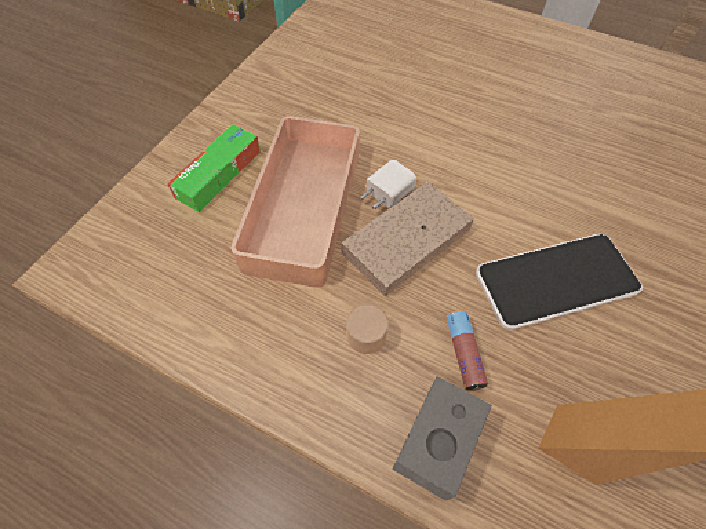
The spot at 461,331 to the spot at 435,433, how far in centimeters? 9.8
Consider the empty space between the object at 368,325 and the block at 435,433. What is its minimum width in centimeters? 5.8
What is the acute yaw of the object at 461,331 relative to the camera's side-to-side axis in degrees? 82
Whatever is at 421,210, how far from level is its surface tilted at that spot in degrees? 0
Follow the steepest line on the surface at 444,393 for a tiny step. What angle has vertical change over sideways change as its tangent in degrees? 0
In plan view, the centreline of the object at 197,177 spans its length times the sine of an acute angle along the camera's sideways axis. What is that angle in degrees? 31
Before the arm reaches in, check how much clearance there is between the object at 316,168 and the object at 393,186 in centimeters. 1.5
